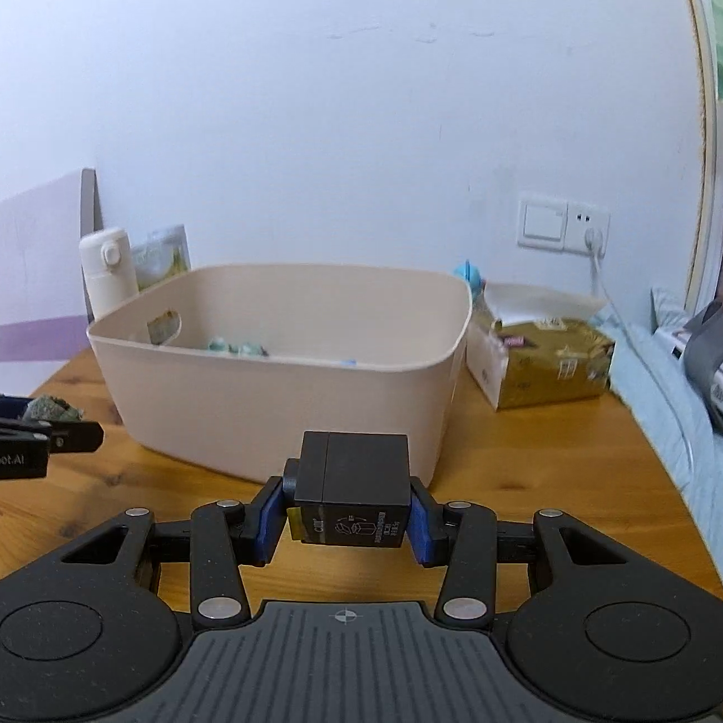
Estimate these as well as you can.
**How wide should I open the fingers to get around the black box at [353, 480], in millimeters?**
33 mm

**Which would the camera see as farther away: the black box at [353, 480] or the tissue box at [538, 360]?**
The tissue box

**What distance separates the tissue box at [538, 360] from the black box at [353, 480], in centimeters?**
28.7 cm

